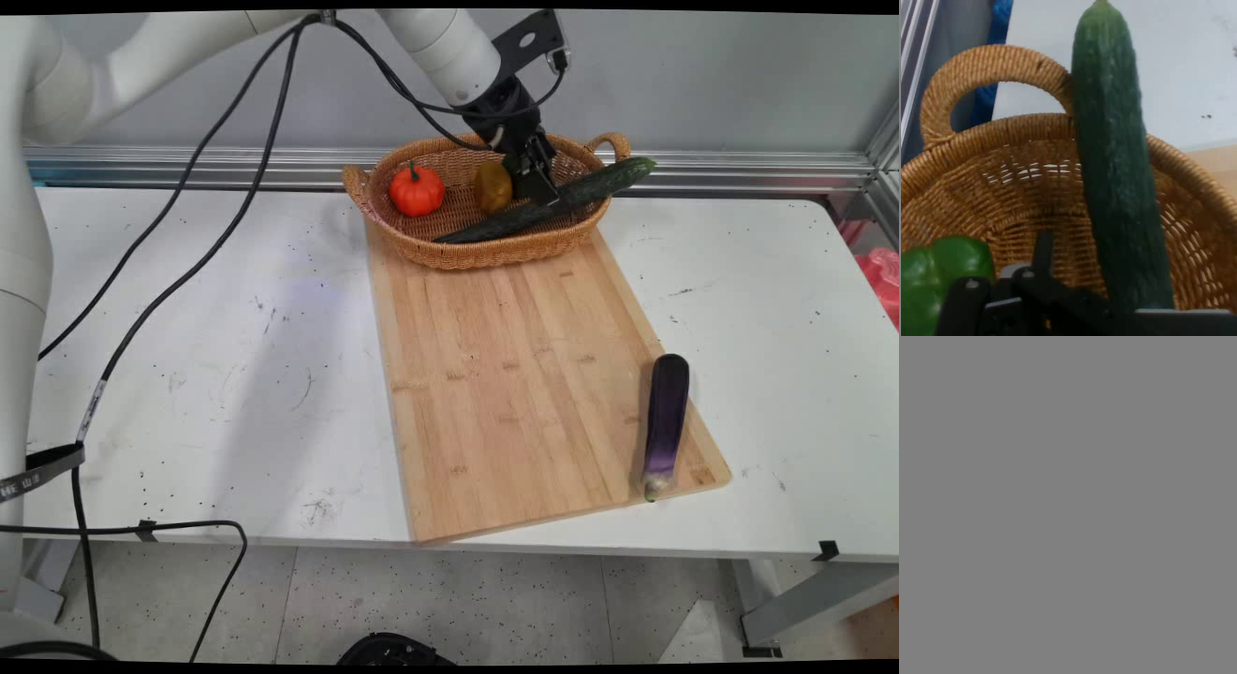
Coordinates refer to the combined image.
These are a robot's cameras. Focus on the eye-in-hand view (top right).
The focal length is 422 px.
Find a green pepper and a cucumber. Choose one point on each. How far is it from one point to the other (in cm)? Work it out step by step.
Green pepper: at (931, 280), depth ≈ 22.7 cm
Cucumber: at (1120, 174), depth ≈ 21.7 cm
Gap across the image ≈ 11.5 cm
Depth gap = 22.7 − 21.7 = 1.0 cm
Straight-line distance = √(gap across the image² + depth gap²) = √(11.5² + 1.0²) = 11.5 cm
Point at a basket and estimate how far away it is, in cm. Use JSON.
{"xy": [1025, 202], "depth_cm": 31.8}
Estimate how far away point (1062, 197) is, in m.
0.32
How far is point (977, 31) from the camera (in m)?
0.66
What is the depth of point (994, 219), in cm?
32.0
